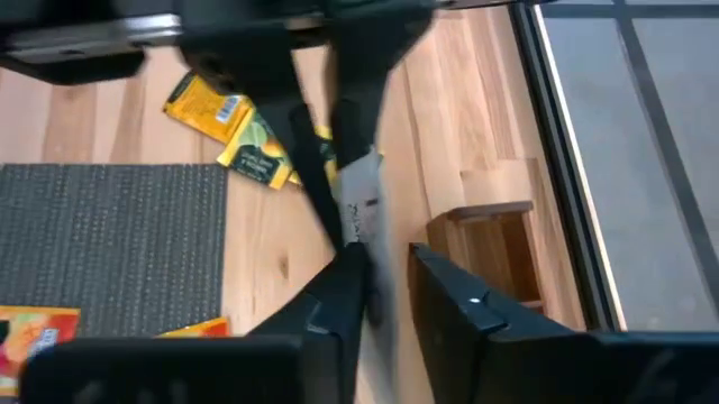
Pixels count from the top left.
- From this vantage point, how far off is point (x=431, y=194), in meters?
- approx. 0.361 meters
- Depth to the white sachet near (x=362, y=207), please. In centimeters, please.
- approx. 11.1 centimeters
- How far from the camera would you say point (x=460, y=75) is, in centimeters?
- approx. 40.1 centimeters
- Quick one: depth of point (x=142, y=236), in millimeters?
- approx. 322 millimeters
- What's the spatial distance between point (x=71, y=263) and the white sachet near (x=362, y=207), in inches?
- approx. 12.6 inches
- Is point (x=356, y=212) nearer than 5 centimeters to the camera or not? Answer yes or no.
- no
